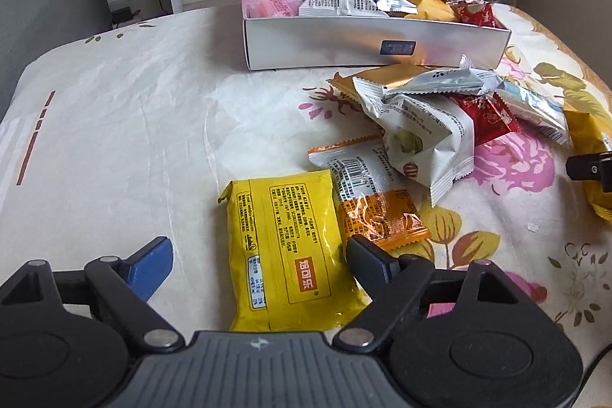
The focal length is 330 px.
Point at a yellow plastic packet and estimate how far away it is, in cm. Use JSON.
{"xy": [291, 278], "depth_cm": 13.7}
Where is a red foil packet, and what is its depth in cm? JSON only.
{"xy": [491, 117], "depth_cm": 17.9}
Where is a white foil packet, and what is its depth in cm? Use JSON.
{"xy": [427, 129], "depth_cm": 15.9}
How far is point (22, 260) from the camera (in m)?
0.16
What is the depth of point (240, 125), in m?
0.23
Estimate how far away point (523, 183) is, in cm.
17.6
